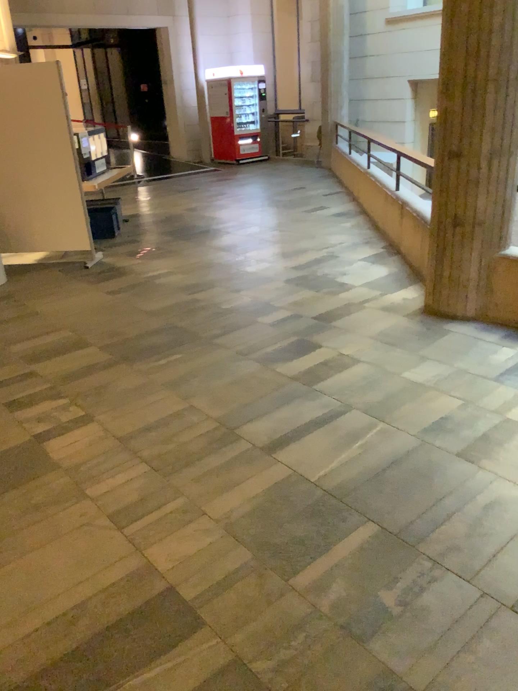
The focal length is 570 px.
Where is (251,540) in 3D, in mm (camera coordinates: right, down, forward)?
(-27, 776, 2203)

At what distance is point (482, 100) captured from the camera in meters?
3.46

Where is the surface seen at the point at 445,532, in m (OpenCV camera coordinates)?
(0.71, 0.73, 2.17)

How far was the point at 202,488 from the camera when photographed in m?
2.51

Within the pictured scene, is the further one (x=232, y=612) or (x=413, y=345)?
(x=413, y=345)

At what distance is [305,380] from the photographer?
3.36m

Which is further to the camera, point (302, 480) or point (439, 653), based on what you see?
point (302, 480)

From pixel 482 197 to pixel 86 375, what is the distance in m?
2.75

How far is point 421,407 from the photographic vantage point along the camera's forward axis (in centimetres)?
301

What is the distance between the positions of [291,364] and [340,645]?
6.43 feet

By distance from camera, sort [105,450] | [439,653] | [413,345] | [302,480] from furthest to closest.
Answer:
[413,345] > [105,450] > [302,480] > [439,653]

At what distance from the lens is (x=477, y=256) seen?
3807 mm

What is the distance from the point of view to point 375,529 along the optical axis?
7.25 feet

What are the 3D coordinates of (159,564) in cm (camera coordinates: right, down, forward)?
(-36, 83, 211)

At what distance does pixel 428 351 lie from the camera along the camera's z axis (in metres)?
3.62

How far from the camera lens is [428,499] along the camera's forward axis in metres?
2.35

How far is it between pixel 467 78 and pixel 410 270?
69.2 inches

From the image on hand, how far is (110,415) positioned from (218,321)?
139cm

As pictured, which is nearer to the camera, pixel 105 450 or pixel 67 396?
pixel 105 450

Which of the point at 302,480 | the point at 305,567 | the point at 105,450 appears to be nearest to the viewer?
the point at 305,567

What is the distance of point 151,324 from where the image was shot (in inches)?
171

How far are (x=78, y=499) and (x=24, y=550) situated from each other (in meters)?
0.32

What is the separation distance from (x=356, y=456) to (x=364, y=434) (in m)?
0.19
